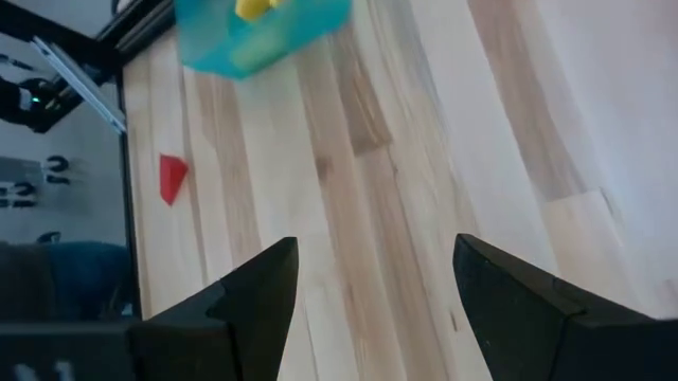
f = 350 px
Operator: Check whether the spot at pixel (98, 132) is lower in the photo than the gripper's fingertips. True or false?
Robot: false
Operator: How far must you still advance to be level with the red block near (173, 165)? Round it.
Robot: roughly 13 in
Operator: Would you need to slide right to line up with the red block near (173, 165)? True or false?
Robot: false
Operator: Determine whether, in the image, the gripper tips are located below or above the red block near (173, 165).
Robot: below
